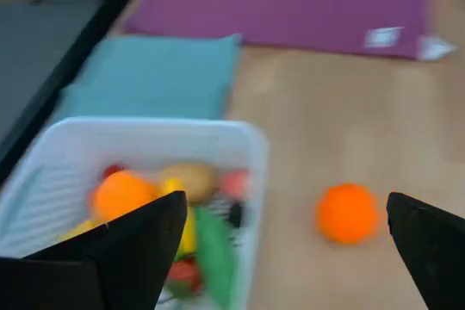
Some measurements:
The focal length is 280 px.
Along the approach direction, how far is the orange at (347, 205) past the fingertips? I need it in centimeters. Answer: 10.7 cm
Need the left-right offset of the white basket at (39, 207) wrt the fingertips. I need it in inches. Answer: left: 7.8 in
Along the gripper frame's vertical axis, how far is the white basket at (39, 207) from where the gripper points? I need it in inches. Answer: down: 2.5 in
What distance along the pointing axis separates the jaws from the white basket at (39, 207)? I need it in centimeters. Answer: 10.5 cm
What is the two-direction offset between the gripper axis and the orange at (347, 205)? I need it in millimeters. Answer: right: 60 mm; down: 60 mm
